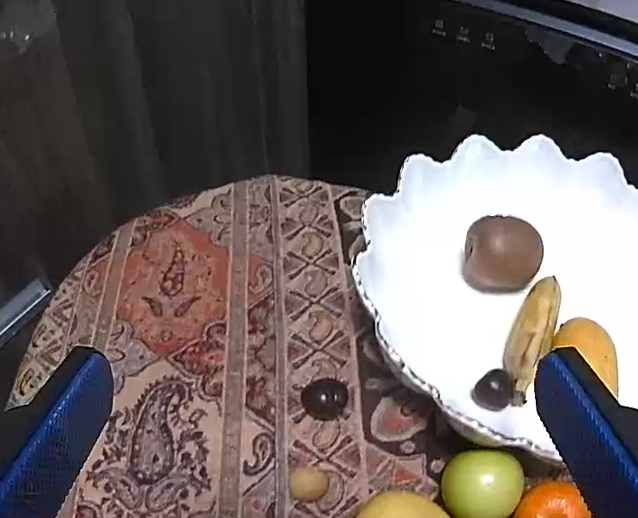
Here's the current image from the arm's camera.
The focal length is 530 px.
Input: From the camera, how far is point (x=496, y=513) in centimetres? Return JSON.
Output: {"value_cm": 26.2}
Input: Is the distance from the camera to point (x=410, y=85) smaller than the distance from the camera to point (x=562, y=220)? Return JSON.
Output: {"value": false}
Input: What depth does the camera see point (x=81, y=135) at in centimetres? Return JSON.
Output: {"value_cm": 45.2}
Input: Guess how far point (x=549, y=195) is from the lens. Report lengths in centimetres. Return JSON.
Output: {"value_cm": 42.2}
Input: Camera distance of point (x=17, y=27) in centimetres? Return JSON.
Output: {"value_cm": 34.2}
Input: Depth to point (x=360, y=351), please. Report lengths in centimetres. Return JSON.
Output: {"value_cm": 37.3}
